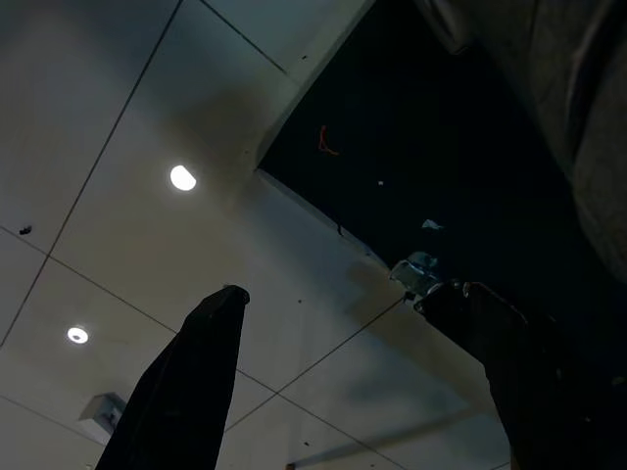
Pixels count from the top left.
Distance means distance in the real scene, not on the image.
how far point (216, 310) from point (386, 339)
No need to be exact.

31 inches.

Please report the distance between the lens and point (478, 305). No need to be exact.

4 inches.

farther from camera: point (385, 379) or point (205, 316)?

Point (385, 379).

Has point (386, 339) got more than 40 inches of space between it and the camera?

No.

Which is closest to the camera between point (340, 365) and point (216, 310)?

Point (216, 310).

What is the depth value of point (153, 396)? No need to be exact.

3 inches.

